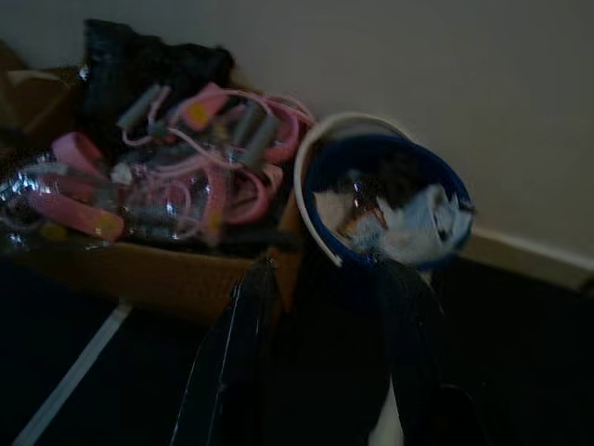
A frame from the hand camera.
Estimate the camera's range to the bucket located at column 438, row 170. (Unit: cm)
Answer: 66.5 centimetres.
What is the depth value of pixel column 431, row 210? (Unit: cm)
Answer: 61.4 centimetres.
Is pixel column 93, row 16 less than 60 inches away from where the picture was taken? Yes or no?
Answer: Yes.
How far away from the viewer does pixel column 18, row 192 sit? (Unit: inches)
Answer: 20.5 inches.
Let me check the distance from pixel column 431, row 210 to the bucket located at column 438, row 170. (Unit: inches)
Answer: 3.7 inches.
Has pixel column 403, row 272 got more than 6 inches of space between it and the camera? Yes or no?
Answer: No.
